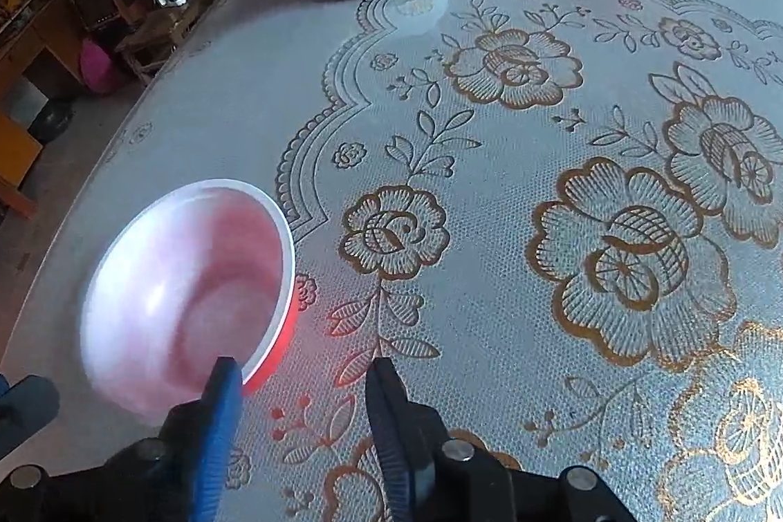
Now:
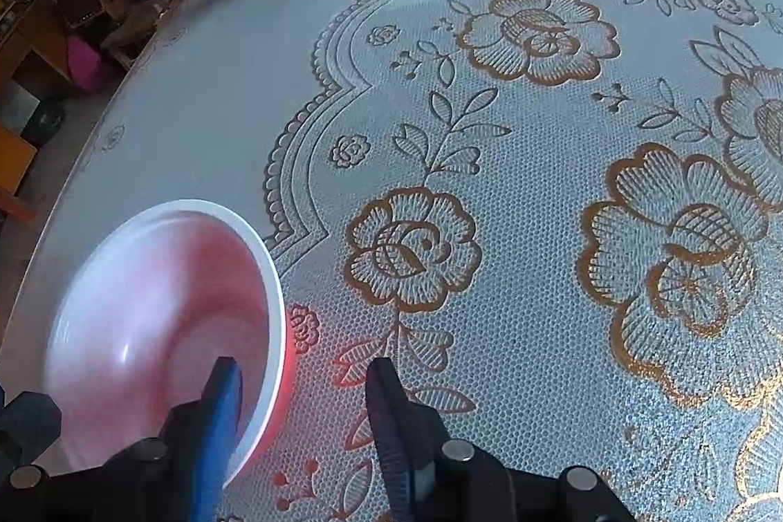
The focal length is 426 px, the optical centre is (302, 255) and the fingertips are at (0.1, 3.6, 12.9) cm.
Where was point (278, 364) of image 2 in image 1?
[281, 319]
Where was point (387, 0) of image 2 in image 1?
[390, 31]
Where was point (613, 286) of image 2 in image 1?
[556, 266]
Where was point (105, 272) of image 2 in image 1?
[140, 240]
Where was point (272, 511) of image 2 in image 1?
[269, 441]
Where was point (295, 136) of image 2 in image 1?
[305, 141]
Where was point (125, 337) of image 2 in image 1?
[152, 296]
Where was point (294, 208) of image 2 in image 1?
[301, 198]
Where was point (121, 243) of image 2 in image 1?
[157, 215]
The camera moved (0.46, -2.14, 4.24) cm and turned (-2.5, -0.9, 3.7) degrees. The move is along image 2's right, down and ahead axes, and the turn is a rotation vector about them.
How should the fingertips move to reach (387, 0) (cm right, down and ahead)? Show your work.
Same point in image 1: (390, 31)
Lens distortion: too large to triangulate
Depth by eye ≈ 24.4 cm
Right of the camera ≈ 5.7 cm
Down from the camera ≈ -17.2 cm
Offset = (right, down, depth) − fingertips = (5.7, -17.2, 24.4) − (0.1, 3.6, 12.9) = (5.6, -20.8, 11.5) cm
Is that point where the fingertips would close? no
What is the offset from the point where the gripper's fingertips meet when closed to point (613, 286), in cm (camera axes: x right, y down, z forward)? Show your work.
Same point in image 1: (556, 266)
Lens distortion: too large to triangulate
Depth by eye ≈ 12.5 cm
Right of the camera ≈ 11.4 cm
Down from the camera ≈ 1.1 cm
Offset = (right, down, depth) − fingertips = (11.4, 1.1, 12.5) − (0.1, 3.6, 12.9) = (11.3, -2.5, -0.4) cm
Is that point where the fingertips would close? no
